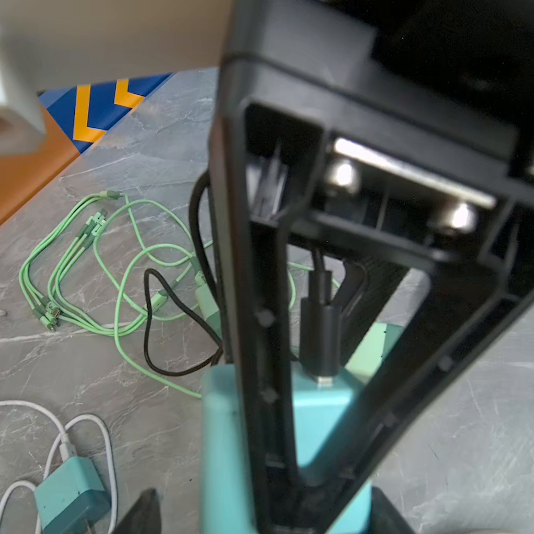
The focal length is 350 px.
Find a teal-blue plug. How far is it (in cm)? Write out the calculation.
Position in the image: (72, 498)
Edges: (40, 484), (100, 519)
Apparent size = sqrt((100 - 40)^2 + (519 - 484)^2) = 69 px
Real size ≈ 5.3 cm
Distance from the camera = focal length * real size / apparent size = 350 * 5.3 / 69 = 26.9 cm
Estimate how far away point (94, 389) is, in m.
0.328
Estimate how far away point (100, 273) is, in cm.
39.2
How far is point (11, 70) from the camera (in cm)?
6.7
